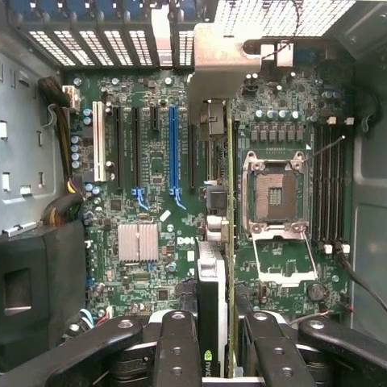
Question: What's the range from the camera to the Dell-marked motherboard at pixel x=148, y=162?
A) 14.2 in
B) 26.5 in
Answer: A) 14.2 in

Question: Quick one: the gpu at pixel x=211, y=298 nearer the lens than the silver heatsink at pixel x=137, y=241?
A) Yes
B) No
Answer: A) Yes

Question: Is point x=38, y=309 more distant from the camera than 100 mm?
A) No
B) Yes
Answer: B) Yes

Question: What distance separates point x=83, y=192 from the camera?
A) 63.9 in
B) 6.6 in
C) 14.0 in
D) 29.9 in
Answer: C) 14.0 in

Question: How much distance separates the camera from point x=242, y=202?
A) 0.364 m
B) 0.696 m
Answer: A) 0.364 m

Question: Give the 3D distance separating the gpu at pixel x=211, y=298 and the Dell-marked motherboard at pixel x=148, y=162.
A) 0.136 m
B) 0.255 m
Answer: B) 0.255 m

